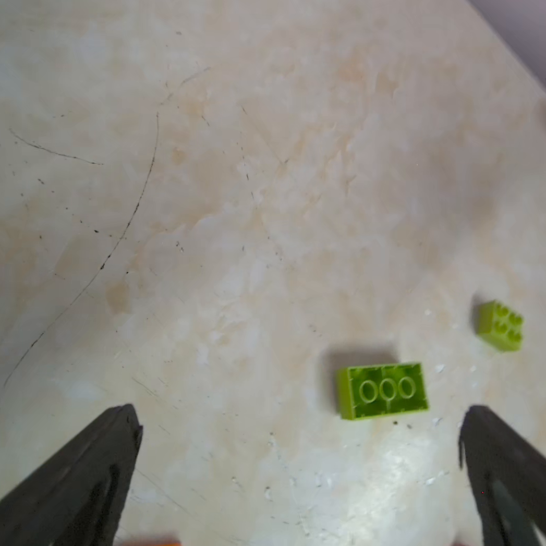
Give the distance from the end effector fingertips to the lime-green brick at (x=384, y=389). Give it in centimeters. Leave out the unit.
18.5
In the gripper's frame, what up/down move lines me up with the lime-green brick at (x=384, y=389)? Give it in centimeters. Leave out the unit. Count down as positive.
12.6
